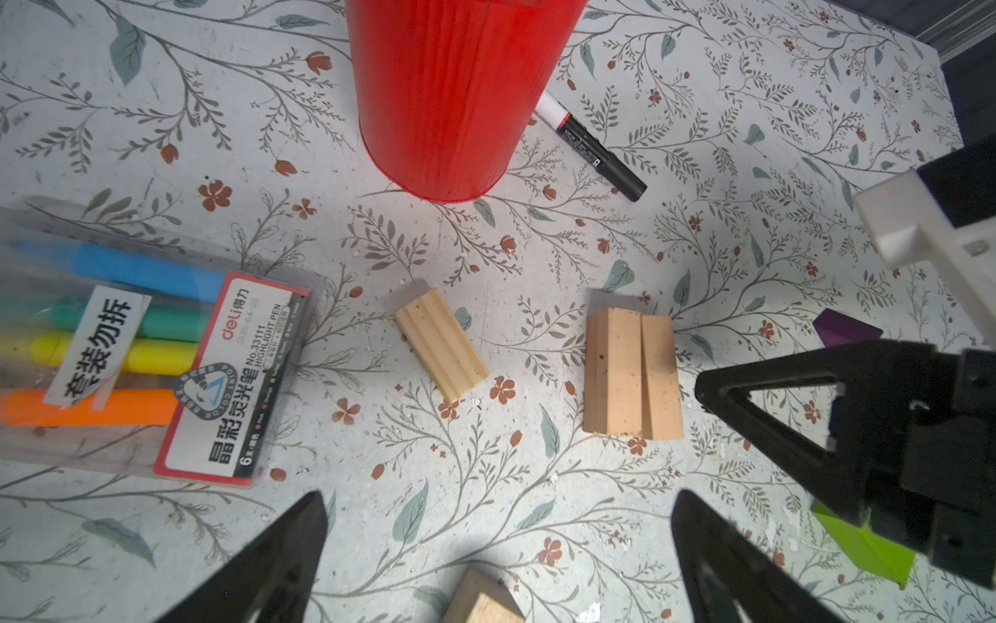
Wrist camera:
Mirror this picture across its horizontal midline: is the highlighter box located at (150,336) now left or right of centre? Return JSON.
=> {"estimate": "left"}
If you cropped inward from the left edge of this photo, which would be cut off first, the purple block located at (838,329) or the grooved block located at (437,338)? Return JSON.
=> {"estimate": "the grooved block"}
If the camera rolled a half turn around its lens axis, which side of the image would the highlighter box located at (150,336) be on, right or left? Return JSON.
=> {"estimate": "right"}
Which of the grooved block located at (437,338) or the green block located at (873,552) leaves more empty space between itself and the top of the image? Return JSON.
=> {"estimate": "the green block"}
